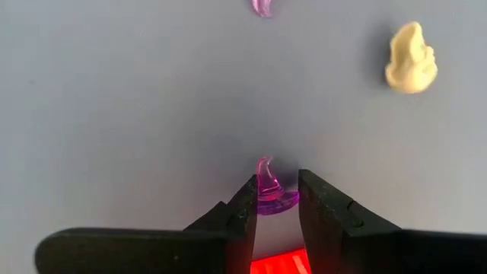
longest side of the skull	0.025 meters
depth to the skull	0.086 meters
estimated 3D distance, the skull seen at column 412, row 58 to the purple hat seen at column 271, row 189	0.073 meters
